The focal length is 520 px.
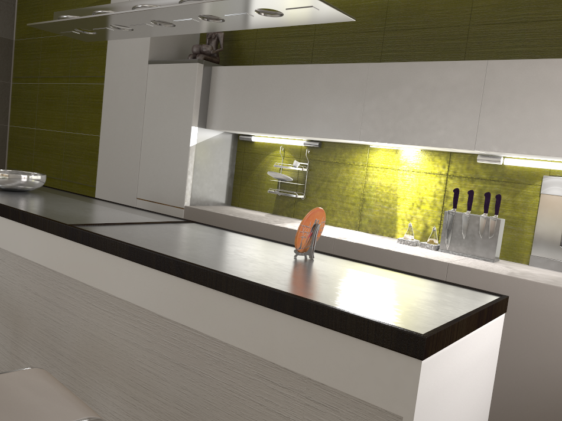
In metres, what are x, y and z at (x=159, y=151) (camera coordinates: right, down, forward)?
(-0.88, -0.43, 3.79)

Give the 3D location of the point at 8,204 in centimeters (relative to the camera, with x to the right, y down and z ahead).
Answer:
(-126, -3, 244)

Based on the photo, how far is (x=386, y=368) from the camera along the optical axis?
47.2 inches

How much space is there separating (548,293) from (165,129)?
266cm

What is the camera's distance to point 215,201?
12.7ft

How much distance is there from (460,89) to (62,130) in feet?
11.2

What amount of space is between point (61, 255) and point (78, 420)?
0.84 meters

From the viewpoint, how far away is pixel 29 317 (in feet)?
8.66

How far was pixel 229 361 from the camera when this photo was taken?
179 centimetres

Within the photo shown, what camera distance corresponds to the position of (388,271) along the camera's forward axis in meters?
1.85

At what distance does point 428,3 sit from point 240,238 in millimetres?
1852

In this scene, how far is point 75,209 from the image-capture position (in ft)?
8.28

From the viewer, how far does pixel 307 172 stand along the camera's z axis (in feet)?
11.6

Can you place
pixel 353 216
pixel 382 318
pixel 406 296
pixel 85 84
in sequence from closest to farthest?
pixel 382 318, pixel 406 296, pixel 353 216, pixel 85 84

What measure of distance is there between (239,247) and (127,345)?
639 mm

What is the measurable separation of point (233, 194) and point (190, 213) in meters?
0.48

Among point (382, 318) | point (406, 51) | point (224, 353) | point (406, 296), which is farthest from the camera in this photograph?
point (406, 51)

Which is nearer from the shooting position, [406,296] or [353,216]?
[406,296]

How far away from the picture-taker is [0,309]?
2837 millimetres

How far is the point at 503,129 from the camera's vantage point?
8.03 feet

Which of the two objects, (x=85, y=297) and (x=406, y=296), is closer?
(x=406, y=296)

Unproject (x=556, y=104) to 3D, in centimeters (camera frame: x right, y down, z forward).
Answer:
(122, -47, 231)

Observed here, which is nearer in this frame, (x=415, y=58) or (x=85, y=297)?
(x=85, y=297)
